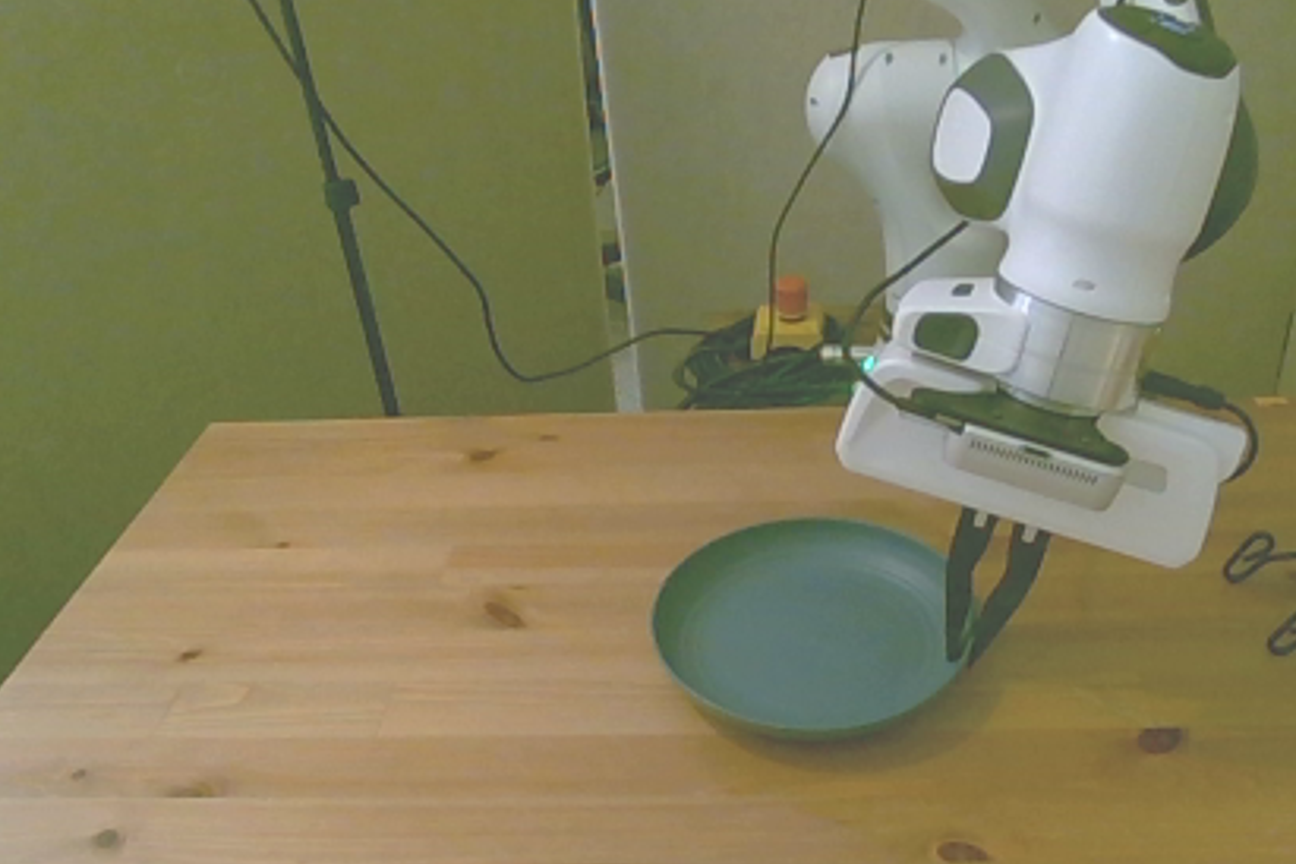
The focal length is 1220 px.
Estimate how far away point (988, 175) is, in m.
0.602
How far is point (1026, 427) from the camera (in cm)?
63.0
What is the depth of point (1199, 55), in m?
0.534
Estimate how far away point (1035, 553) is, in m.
0.661
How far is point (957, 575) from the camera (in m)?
0.678
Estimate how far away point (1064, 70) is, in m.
0.565
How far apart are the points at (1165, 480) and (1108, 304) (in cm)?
10.7
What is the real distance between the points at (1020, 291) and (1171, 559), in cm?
16.4
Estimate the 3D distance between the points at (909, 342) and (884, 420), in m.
0.052
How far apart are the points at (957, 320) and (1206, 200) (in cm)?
12.5
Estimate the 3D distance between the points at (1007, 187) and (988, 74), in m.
0.066
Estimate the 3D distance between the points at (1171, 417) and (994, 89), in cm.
18.7
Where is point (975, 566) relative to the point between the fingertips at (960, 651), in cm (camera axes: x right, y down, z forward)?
0.3, -5.1, -3.6
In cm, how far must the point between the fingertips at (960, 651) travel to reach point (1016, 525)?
9.4
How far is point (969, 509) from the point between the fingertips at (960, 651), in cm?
9.6
